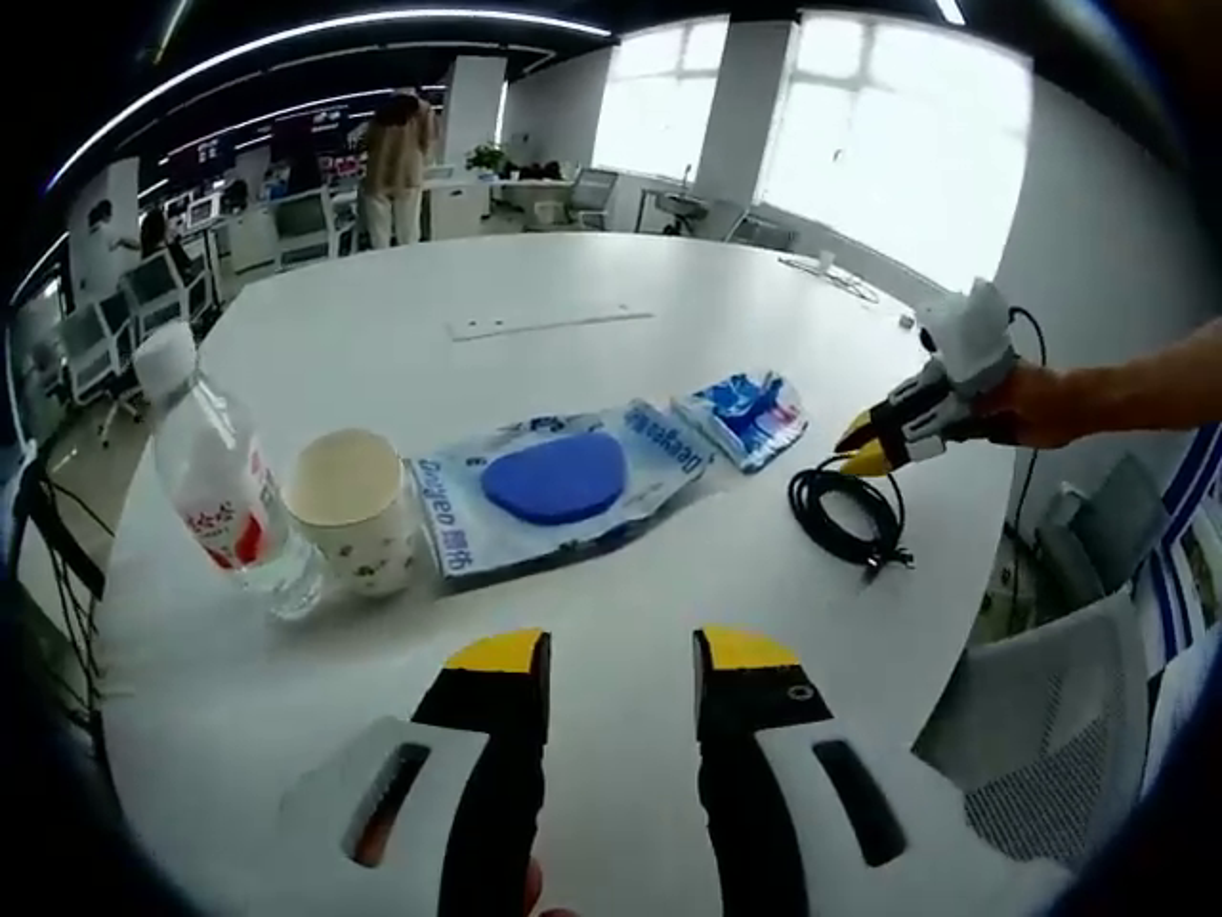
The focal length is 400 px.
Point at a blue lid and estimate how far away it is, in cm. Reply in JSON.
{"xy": [554, 478], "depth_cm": 27.7}
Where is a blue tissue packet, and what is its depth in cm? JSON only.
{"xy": [745, 417], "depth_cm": 36.5}
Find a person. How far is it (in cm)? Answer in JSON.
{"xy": [396, 169], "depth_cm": 160.4}
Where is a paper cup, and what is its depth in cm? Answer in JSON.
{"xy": [354, 507], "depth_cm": 16.1}
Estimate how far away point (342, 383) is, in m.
0.339
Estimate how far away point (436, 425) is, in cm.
31.6
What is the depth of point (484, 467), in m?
0.275
